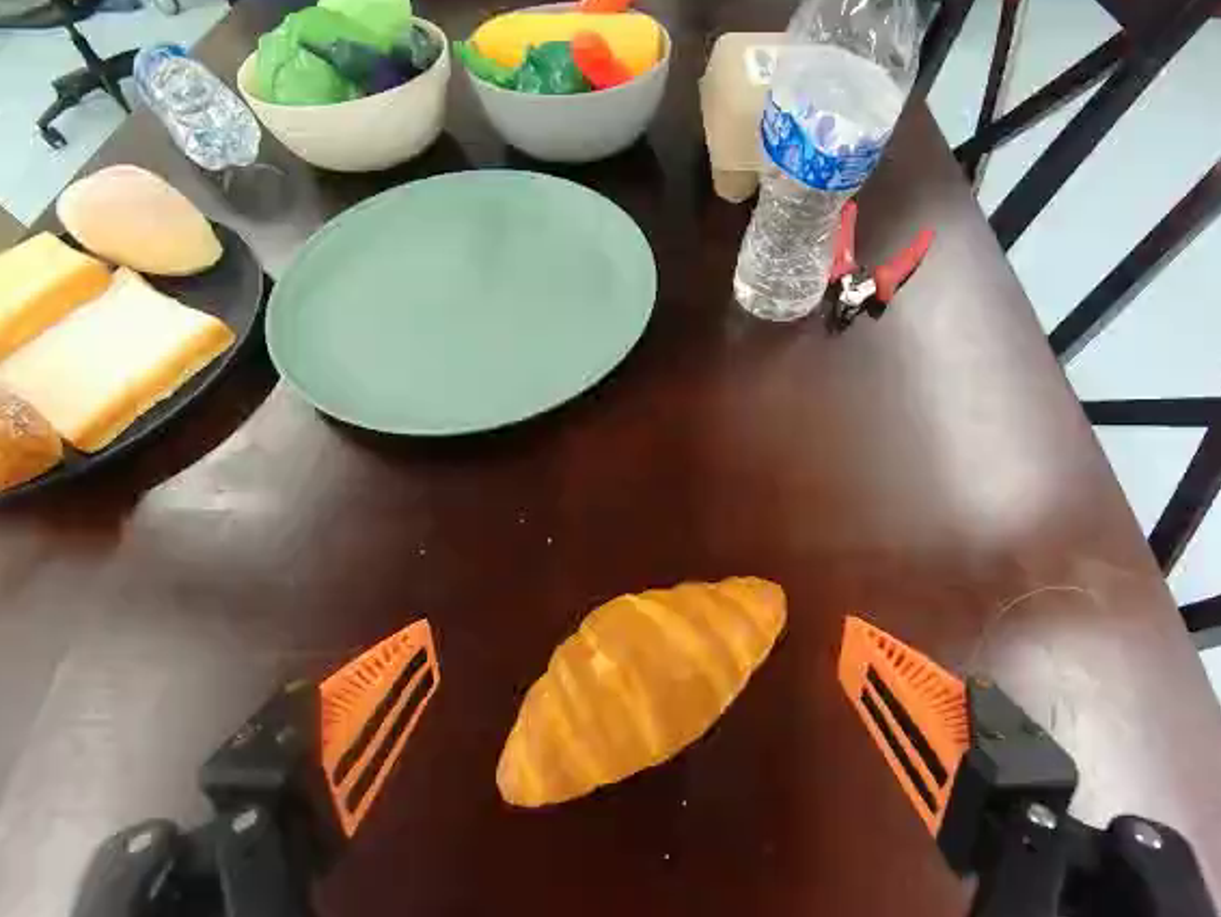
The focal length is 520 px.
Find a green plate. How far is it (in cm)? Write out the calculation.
Pixel: (467, 300)
Endpoints: (270, 355), (649, 252)
Size in pixels = √((649 - 270)² + (355 - 252)²) = 393 px
Real size ≈ 24.8 cm
Depth = focal length · real size / size in pixels = 520 · 24.8 / 393 = 32.8 cm
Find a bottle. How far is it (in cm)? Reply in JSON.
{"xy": [848, 55], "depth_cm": 22.0}
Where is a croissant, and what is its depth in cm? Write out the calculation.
Pixel: (656, 663)
Endpoints: (525, 805), (734, 578)
Size in pixels = √((734 - 525)² + (805 - 578)²) = 309 px
Real size ≈ 12.5 cm
Depth = focal length · real size / size in pixels = 520 · 12.5 / 309 = 21.0 cm
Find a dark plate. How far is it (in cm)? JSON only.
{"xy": [225, 290], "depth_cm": 35.1}
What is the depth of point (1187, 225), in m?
0.435
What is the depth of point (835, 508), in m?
0.278
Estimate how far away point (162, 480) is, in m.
0.288
